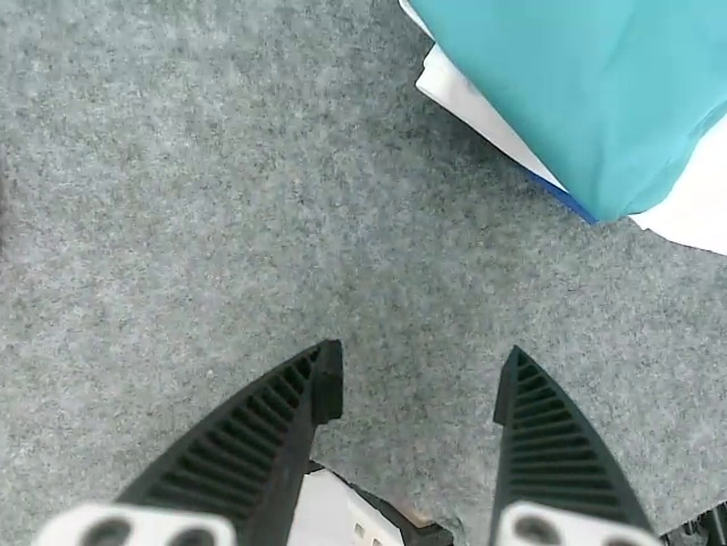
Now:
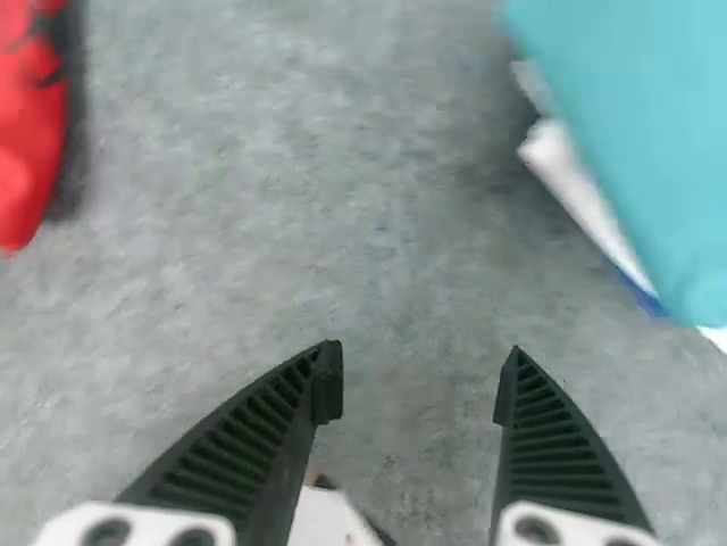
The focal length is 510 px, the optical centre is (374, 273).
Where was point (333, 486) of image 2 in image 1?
[321, 466]
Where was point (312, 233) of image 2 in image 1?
[237, 221]
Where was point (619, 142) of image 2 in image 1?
[498, 54]
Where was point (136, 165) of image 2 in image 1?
[47, 194]
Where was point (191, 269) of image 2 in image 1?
[126, 283]
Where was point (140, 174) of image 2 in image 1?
[53, 202]
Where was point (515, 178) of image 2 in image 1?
[423, 120]
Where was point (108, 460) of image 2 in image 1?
[93, 487]
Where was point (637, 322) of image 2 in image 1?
[579, 234]
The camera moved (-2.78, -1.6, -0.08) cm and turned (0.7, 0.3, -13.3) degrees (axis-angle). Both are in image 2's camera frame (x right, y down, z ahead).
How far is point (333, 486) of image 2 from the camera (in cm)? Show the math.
Same point in image 1: (321, 466)
Lens distortion: small
Corrected for the turn = (321, 466) rotated by (-0.7, -0.3, 13.3) degrees = (274, 455)
Parallax in x = 274 - 333 = -59 px
Pixels from centre = 274 - 374 = -100 px
Depth = (focal length * move right - pixels from centre * move ahead) / parallax = (510 * (-2.78) - (-100) * (-0.08)) / (-59) = (-1417.8 - 8) / (-59) = -1425.8 / (-59) = 24.2 cm
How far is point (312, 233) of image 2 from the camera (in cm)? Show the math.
Same point in image 1: (237, 221)
Lens distortion: small
Corrected for the turn = (237, 221) rotated by (-0.7, -0.3, 13.3) degrees = (249, 197)
Parallax in x = 249 - 312 = -63 px
Pixels from centre = 249 - 374 = -125 px
Depth = (focal length * move right - pixels from centre * move ahead) / parallax = (510 * (-2.78) - (-125) * (-0.08)) / (-63) = (-1417.8 - 10) / (-63) = -1427.8 / (-63) = 22.7 cm
